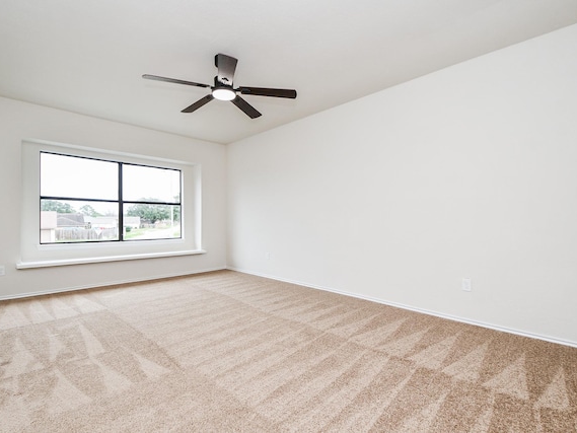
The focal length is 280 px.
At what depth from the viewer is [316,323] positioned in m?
2.83

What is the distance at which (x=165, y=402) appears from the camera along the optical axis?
1618 millimetres

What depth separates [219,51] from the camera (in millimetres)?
2620

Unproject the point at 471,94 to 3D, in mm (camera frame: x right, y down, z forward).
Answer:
(1832, -1223, 2863)

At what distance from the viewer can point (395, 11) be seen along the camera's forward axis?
2.18 metres

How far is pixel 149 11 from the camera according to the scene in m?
2.12

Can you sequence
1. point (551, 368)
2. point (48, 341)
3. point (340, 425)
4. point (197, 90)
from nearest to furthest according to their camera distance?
point (340, 425) < point (551, 368) < point (48, 341) < point (197, 90)

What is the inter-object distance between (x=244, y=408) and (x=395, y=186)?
281cm

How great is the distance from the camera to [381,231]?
3.54m

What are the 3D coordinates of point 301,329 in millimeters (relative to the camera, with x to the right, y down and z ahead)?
(124, 1079, 2696)

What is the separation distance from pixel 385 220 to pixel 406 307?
1047mm

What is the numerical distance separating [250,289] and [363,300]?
1611mm

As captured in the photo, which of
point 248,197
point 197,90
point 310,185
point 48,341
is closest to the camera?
point 48,341

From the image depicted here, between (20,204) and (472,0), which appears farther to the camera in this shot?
(20,204)

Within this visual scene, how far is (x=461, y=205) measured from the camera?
2924 millimetres

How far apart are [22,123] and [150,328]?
133 inches

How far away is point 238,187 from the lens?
561 cm

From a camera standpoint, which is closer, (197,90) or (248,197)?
(197,90)

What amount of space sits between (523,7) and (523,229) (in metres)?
1.79

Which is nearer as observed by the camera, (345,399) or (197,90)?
(345,399)

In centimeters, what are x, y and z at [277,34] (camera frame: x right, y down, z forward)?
(-10, -156, 241)

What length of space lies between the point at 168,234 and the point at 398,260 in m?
4.20

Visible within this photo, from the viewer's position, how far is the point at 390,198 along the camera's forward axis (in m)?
3.46
